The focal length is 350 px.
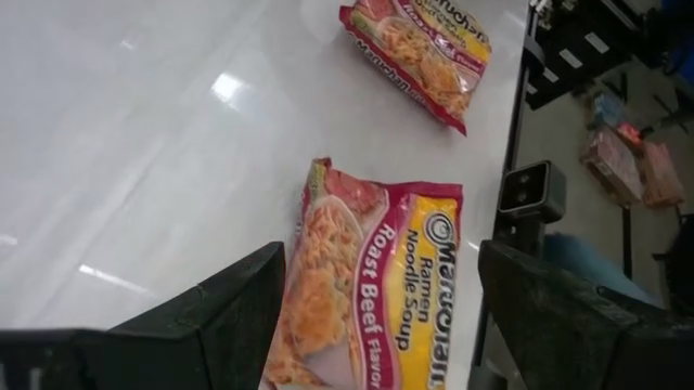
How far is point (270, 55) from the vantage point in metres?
0.252

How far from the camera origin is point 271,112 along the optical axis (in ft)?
0.784

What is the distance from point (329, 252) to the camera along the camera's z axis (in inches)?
7.35

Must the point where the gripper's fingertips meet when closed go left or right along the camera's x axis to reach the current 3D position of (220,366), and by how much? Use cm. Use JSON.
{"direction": "left", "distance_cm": 3.5}

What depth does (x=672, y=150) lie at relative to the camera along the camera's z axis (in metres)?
2.508

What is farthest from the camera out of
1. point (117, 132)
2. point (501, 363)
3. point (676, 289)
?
point (676, 289)

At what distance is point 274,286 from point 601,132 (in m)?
2.555

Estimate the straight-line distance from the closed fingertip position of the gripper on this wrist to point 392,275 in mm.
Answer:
90

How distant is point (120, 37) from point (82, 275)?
14.1 cm

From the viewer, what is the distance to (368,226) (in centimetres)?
20.0

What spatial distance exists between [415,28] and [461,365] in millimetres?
254

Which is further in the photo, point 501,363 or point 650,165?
point 650,165

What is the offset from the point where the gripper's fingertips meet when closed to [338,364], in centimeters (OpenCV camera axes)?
(-1.6, 6.4, 6.5)

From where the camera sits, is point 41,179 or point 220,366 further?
point 41,179

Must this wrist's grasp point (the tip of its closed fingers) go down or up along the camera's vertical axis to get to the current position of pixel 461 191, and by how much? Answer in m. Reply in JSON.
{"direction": "up", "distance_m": 0.024}

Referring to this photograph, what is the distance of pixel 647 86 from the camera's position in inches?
111.94

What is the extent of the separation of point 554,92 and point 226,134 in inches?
26.54

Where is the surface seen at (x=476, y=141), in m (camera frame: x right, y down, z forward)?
(0.116, -0.052, 0.322)

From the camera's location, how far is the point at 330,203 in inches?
7.72

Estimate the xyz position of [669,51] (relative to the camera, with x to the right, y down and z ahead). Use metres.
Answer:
(0.518, -0.238, 0.563)

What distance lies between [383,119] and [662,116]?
350.4cm

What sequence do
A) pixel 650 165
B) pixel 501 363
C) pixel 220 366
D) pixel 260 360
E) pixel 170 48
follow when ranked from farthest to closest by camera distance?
pixel 650 165 → pixel 501 363 → pixel 170 48 → pixel 260 360 → pixel 220 366

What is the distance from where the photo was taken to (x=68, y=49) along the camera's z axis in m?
0.194

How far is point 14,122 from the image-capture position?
0.571ft

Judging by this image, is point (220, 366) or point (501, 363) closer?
point (220, 366)

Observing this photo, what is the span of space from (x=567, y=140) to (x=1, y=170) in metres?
2.385

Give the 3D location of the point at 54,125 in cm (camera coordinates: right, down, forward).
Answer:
(-15.4, -3.8, 18.1)
